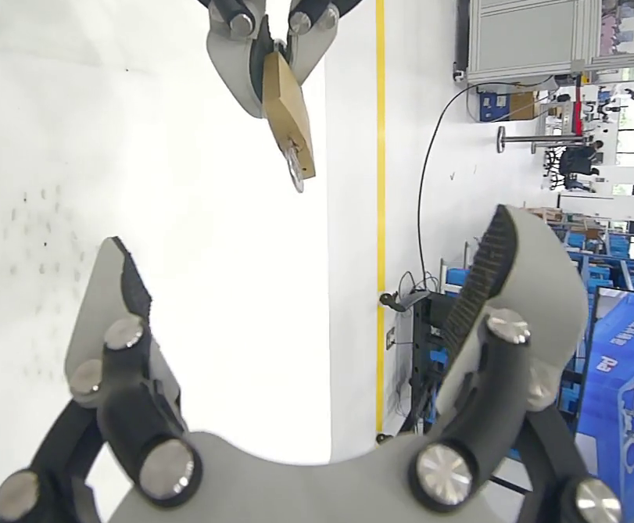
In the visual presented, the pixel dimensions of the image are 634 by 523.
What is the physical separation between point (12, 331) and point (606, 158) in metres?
7.685

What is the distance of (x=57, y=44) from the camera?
23.0 centimetres

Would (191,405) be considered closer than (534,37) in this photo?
Yes

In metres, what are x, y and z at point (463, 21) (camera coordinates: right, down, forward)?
(1.231, -1.954, 2.866)

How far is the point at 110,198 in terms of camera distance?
282 millimetres

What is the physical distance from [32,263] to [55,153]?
0.261 feet

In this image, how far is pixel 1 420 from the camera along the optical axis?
0.249m

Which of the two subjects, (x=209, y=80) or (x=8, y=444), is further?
(x=209, y=80)

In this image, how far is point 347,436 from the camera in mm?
2246

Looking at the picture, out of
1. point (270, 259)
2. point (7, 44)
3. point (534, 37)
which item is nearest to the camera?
point (7, 44)

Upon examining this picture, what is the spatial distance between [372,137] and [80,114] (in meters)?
1.893

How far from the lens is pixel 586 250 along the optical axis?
5.178 m

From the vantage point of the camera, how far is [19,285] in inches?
9.57

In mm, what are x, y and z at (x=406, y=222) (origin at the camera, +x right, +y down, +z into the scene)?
(614, -261, 2484)

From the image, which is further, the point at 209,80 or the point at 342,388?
the point at 342,388

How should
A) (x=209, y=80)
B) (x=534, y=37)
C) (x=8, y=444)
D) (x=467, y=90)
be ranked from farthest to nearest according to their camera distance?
(x=467, y=90) → (x=534, y=37) → (x=209, y=80) → (x=8, y=444)

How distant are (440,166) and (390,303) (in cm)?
126.5

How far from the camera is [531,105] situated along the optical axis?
319.5 cm

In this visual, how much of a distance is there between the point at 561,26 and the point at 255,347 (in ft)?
10.035

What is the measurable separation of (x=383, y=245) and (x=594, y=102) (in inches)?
224.63

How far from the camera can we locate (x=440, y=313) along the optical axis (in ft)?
7.628

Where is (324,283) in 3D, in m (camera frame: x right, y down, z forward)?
(0.015, 0.030, 0.541)

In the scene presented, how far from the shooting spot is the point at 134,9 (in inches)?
10.49
